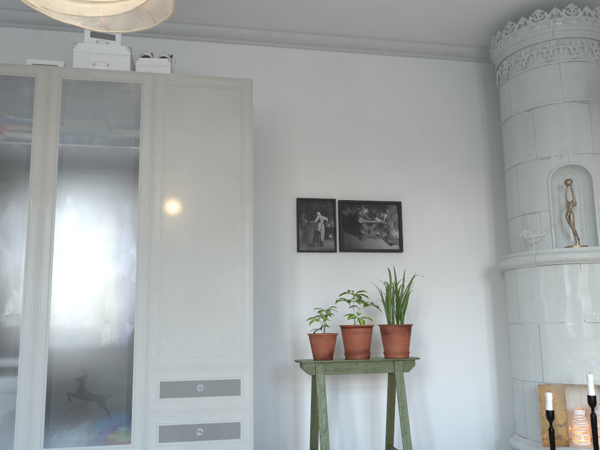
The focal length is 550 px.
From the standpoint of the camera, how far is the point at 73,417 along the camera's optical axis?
441 cm

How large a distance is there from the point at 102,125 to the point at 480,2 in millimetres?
3722

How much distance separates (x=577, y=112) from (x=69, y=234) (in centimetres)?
418

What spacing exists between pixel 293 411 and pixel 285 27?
238 centimetres

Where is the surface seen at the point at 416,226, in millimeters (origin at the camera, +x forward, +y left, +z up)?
(3591, -757, -11)

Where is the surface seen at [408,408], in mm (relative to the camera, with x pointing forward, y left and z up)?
(3376, -672, -1135)

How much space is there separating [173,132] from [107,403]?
3003 millimetres

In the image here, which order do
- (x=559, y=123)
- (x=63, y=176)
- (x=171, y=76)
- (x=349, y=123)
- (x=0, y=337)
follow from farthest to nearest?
(x=63, y=176) → (x=0, y=337) → (x=349, y=123) → (x=559, y=123) → (x=171, y=76)

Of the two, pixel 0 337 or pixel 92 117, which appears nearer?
pixel 0 337

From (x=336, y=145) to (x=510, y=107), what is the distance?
3.56 ft

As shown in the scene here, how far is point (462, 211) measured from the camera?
3.67 metres

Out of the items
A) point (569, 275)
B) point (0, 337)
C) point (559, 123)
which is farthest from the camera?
point (0, 337)

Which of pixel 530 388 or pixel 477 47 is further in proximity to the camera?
pixel 477 47

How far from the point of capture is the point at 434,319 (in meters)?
3.51

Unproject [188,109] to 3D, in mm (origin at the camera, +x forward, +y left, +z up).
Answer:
(2692, 540, 562)

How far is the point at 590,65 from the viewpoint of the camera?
3.17 meters

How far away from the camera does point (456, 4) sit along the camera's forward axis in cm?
330

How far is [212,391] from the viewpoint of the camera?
2484 millimetres

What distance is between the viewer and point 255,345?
3.28 metres

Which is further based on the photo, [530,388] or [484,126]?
[484,126]

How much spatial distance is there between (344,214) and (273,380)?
1.11 metres

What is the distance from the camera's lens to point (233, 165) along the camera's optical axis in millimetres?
2684

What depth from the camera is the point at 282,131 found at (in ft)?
11.6
